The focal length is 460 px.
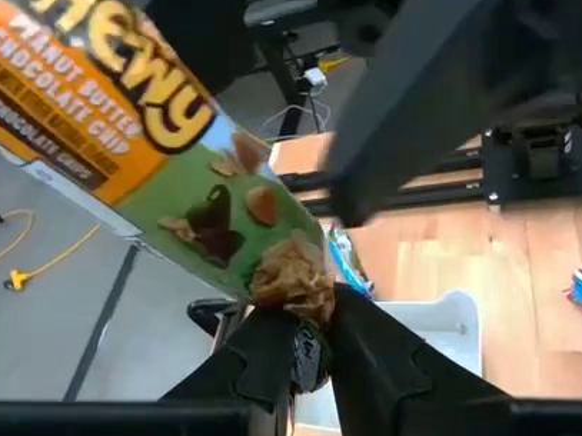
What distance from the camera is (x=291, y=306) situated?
0.092 meters

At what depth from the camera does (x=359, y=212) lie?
0.291 ft

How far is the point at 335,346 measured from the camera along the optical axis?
0.098 meters

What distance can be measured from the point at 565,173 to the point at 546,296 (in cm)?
14.3

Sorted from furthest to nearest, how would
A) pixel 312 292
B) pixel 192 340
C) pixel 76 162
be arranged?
1. pixel 192 340
2. pixel 312 292
3. pixel 76 162

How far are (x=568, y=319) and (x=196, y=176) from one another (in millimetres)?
478

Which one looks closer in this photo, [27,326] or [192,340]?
[192,340]

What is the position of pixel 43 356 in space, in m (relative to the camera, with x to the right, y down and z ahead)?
(-1.093, 0.612, 1.957)

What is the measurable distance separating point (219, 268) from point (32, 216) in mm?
3175

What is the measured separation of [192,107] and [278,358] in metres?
0.043

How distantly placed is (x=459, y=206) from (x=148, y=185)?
0.556 meters

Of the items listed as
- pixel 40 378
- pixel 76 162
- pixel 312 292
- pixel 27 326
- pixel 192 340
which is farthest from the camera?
pixel 27 326

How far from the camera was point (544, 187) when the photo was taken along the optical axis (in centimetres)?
52.7

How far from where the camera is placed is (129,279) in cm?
206.4

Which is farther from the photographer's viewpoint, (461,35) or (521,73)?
(521,73)

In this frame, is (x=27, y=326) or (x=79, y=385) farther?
(x=27, y=326)

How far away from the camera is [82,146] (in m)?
0.069

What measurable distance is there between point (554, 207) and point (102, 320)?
1866mm

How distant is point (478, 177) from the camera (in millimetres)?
585

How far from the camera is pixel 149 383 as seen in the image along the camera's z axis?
164.0 centimetres

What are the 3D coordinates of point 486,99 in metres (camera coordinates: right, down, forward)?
(0.043, -0.026, 0.104)

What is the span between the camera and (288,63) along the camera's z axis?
229.3 centimetres

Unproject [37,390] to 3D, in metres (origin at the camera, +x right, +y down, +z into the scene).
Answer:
(-1.053, 0.720, 1.837)
